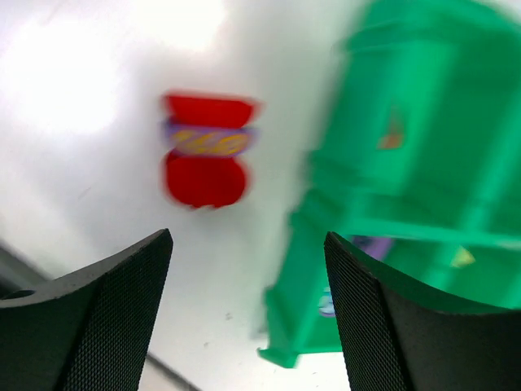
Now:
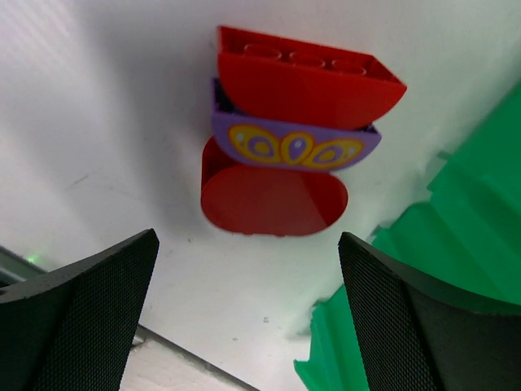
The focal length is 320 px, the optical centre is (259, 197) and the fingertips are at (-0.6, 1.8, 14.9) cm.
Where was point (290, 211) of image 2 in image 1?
[214, 186]
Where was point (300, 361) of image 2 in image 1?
[264, 349]
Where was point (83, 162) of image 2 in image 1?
[88, 178]
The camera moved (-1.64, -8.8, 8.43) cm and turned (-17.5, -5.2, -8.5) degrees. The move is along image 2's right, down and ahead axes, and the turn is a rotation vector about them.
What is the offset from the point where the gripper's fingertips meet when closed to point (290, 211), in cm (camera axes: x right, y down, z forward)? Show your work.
Same point in image 1: (214, 186)
Lens distortion: small
Corrected for the turn = (214, 186) rotated by (17.5, 5.2, 8.5) degrees = (251, 80)
Shift in y = 80 − 211 = -131 px
Pixels from centre = 80 − 197 = -117 px
Depth = (focal length × move down − pixels from centre × move ahead) ÷ shift = (320 × (-8.8) − (-117) × 8.43) ÷ (-131) = (-2816 − (-986.31)) ÷ (-131) = -1829.69 ÷ (-131) = 14.0 cm
Right of the camera = (x − centre x) × depth ÷ focal length = (290 − 259) × 14.0 ÷ 320 = 1.4 cm
Down from the camera = (y − centre y) × depth ÷ focal length = (211 − 197) × 14.0 ÷ 320 = 0.6 cm
Offset = (right, down, depth) − fingertips = (1.4, 0.6, 14.0) − (-0.6, 1.8, 14.9) = (2.0, -1.2, -0.9) cm
Between the fingers? maybe
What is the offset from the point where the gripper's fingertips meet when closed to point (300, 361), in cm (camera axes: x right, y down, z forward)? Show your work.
Same point in image 1: (264, 349)
Lens distortion: small
Corrected for the turn = (264, 349) rotated by (17.5, 5.2, 8.5) degrees = (278, 243)
Shift in y = 243 − 361 = -118 px
Pixels from centre = 243 − 197 = 46 px
Depth = (focal length × move down − pixels from centre × move ahead) ÷ shift = (320 × (-8.8) − 46 × 8.43) ÷ (-118) = (-2816 − 387.78) ÷ (-118) = -3203.78 ÷ (-118) = 27.2 cm
Right of the camera = (x − centre x) × depth ÷ focal length = (300 − 259) × 27.2 ÷ 320 = 3.5 cm
Down from the camera = (y − centre y) × depth ÷ focal length = (361 − 197) × 27.2 ÷ 320 = 13.9 cm
Offset = (right, down, depth) − fingertips = (3.5, 13.9, 27.2) − (-0.6, 1.8, 14.9) = (4.1, 12.1, 12.3) cm
Between the fingers? no
